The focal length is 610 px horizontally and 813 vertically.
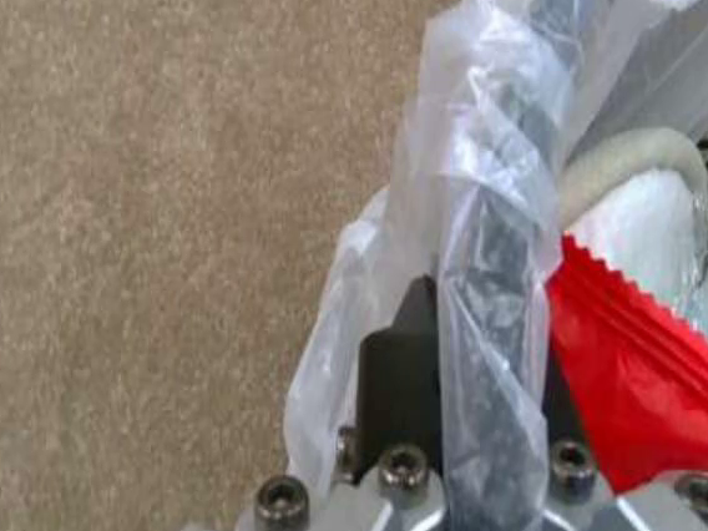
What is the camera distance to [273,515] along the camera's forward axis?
91 millimetres

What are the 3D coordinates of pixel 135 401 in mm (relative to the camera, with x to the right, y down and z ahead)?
(-115, 54, 325)

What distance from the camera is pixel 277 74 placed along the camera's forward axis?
1.337 ft

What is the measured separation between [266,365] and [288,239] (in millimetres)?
61

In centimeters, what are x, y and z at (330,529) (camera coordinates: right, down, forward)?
(-0.3, 2.7, 8.2)

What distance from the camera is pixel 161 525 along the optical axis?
0.305 m

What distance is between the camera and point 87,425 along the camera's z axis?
31.8cm

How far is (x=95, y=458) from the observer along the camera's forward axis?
0.313m

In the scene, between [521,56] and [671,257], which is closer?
[521,56]

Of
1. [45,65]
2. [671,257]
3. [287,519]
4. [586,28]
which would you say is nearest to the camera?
[287,519]

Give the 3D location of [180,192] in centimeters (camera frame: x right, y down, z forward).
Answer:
(-10.2, -3.2, 37.0)

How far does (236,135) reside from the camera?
0.387 metres

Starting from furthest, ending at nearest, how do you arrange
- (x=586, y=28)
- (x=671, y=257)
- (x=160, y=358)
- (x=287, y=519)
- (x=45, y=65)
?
(x=45, y=65) > (x=160, y=358) > (x=671, y=257) > (x=586, y=28) > (x=287, y=519)

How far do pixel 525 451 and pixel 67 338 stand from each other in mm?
298

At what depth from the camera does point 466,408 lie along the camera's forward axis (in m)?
0.099

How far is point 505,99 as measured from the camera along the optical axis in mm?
109

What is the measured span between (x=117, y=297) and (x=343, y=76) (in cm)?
17.8

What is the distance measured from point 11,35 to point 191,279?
16.6 centimetres

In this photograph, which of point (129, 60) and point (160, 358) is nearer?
point (160, 358)

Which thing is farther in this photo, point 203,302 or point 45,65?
point 45,65

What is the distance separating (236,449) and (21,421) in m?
0.108

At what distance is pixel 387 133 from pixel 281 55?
0.263 ft

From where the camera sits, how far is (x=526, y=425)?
0.096m
